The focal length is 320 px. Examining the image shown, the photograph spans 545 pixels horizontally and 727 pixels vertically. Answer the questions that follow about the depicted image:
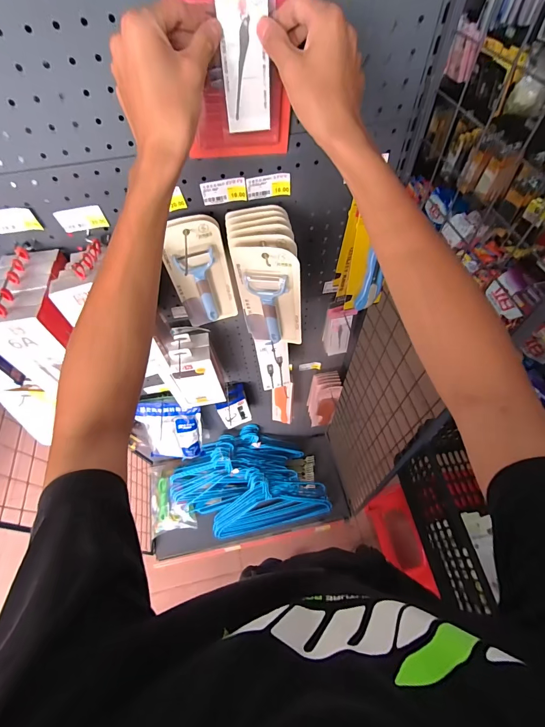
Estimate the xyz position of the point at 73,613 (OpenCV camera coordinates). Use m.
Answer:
(-0.117, 0.146, 0.189)

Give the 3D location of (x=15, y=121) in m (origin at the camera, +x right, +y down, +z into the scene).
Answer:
(-0.272, -0.257, 0.343)

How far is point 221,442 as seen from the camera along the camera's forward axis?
1170 mm

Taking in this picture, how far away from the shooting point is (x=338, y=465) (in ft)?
4.301

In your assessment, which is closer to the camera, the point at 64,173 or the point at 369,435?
the point at 64,173

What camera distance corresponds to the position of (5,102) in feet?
1.079

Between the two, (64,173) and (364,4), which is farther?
(64,173)

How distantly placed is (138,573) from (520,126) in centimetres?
217.2

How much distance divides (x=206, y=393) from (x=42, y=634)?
1.863ft

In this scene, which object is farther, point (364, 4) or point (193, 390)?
point (193, 390)

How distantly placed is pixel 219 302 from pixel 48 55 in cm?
34.8

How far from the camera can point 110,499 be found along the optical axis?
0.795ft

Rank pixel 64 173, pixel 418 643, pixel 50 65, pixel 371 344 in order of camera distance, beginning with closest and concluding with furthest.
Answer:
pixel 418 643 → pixel 50 65 → pixel 64 173 → pixel 371 344

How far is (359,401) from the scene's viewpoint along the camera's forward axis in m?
0.901

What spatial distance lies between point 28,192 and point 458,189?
7.058ft

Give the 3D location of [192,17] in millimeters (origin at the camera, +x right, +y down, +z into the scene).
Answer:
(-67, -289, 270)

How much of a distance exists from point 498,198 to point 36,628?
2.193m

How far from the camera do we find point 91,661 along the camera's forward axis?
182 millimetres

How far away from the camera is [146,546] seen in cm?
121.4

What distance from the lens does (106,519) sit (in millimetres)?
231

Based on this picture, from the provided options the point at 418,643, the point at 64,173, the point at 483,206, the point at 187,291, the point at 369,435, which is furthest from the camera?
the point at 483,206

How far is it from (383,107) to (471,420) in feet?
1.244

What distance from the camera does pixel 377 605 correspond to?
0.877ft
